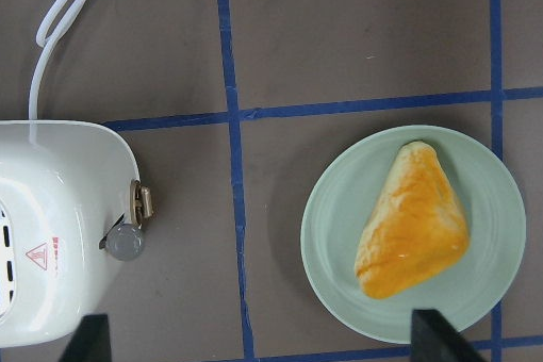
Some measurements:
For the fingertips to be even with the toaster, the arm must advance 14 cm.
To point right at the toaster, I need to shift 11 cm to the left and 2 cm up.
